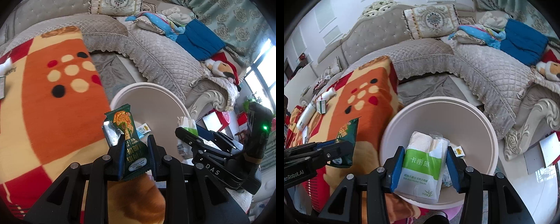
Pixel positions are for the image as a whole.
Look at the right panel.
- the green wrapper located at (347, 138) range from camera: 122 mm
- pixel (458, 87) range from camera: 927 mm
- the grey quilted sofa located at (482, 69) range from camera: 521 mm
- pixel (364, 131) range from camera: 180 mm
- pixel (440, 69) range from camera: 1007 mm
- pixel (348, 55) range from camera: 1122 mm
